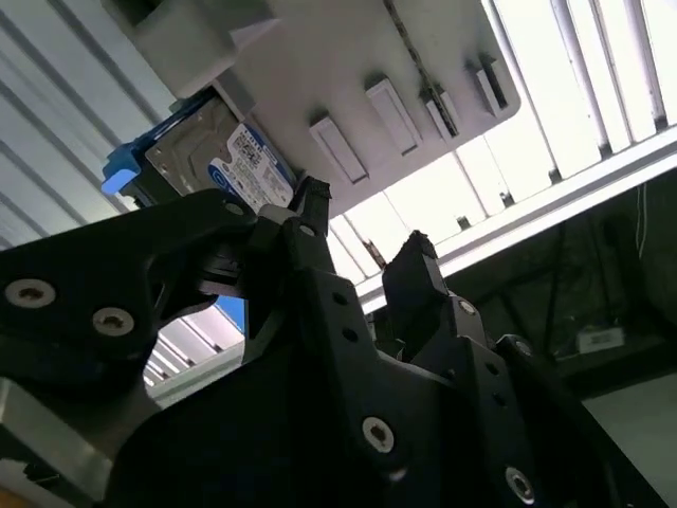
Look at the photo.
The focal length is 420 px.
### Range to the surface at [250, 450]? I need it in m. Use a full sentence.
The surface at [250, 450] sits 0.061 meters from the camera.

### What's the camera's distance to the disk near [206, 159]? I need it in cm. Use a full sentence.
From where the picture was taken, the disk near [206, 159] is about 21.1 centimeters away.

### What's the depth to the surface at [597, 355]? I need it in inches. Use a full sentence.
The surface at [597, 355] appears at a camera distance of 59.9 inches.

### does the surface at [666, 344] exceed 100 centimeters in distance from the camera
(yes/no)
Yes

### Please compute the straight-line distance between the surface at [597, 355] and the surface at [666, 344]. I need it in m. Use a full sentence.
The surface at [597, 355] and the surface at [666, 344] are 0.237 meters apart.

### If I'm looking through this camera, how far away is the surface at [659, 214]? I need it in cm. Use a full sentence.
Seen from the camera, the surface at [659, 214] lies at a depth of 123.5 centimeters.

